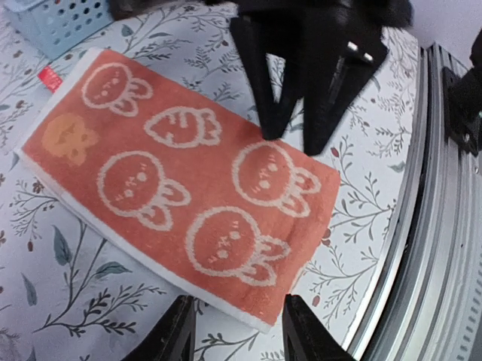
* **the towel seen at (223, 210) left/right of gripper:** left
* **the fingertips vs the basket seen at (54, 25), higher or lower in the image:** lower
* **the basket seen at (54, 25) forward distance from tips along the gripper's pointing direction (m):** 0.176
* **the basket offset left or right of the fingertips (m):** left: 0.195
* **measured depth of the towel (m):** 0.171
